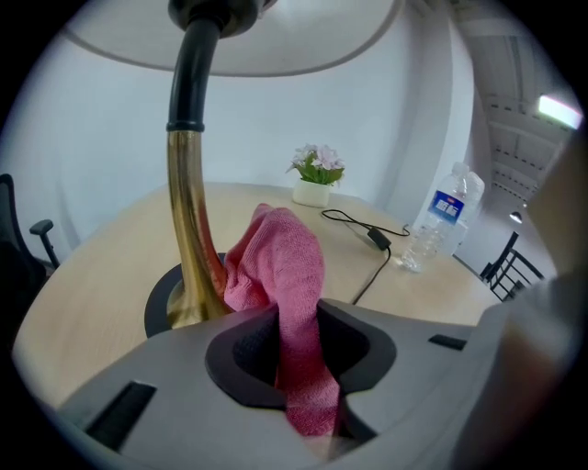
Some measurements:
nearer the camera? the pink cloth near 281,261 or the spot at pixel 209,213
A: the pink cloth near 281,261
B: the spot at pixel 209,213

A

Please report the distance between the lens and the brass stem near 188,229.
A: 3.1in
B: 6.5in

A

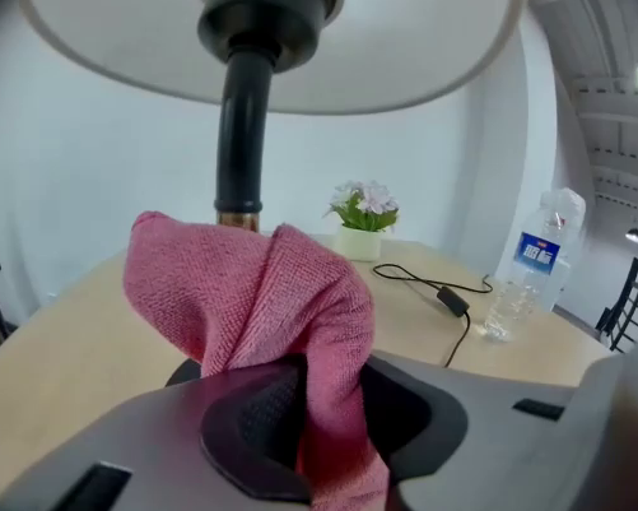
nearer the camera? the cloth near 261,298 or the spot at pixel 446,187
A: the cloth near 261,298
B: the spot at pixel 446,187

A

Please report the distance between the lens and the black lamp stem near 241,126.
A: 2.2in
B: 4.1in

A

